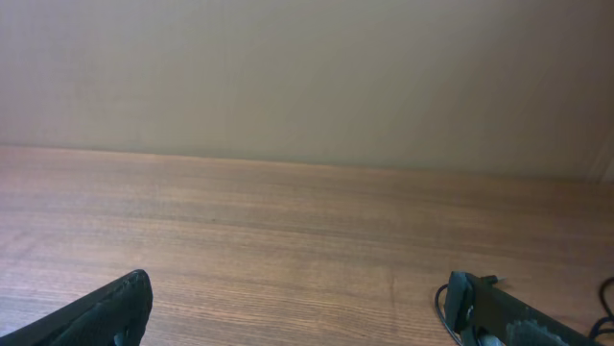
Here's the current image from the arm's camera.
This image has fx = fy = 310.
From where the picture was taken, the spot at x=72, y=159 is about 634 millimeters away.
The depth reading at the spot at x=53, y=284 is 334 millimeters.
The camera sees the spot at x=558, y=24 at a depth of 504 millimeters.
